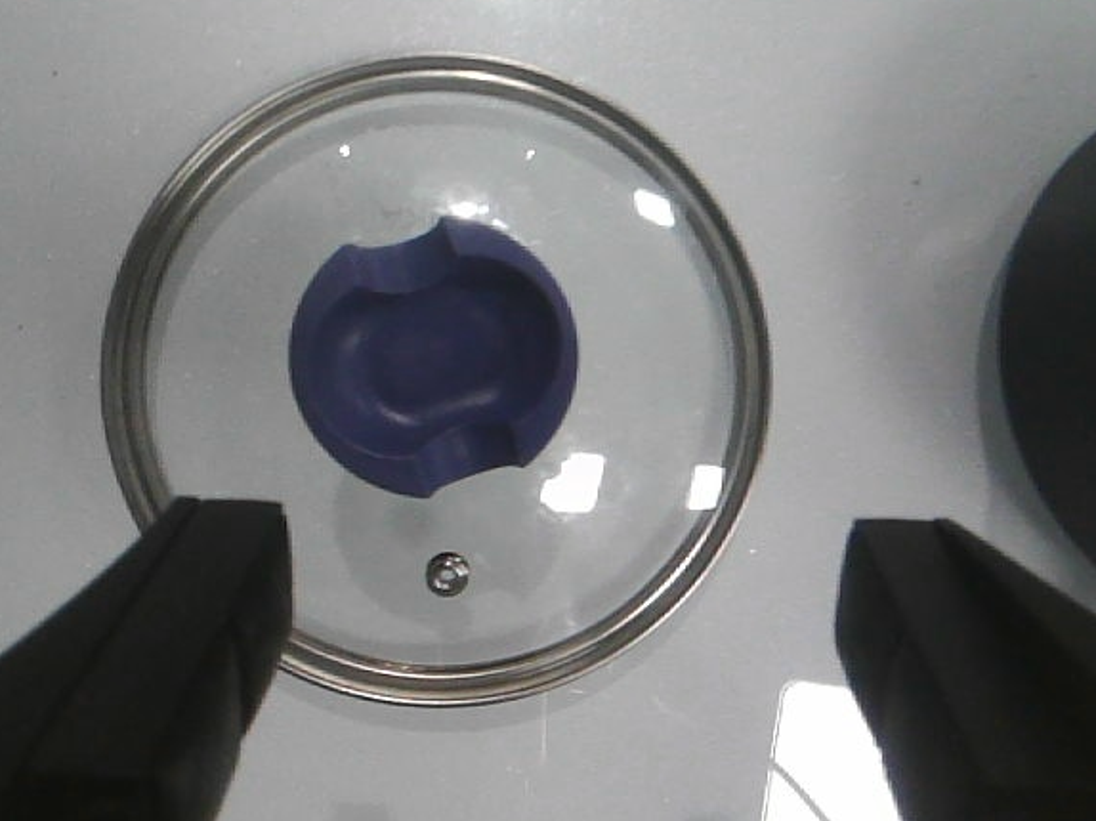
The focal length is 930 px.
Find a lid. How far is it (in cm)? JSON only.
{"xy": [434, 308], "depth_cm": 20.9}
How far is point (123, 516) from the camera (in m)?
0.249
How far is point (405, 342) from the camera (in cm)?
20.7
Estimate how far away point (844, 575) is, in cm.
10.7
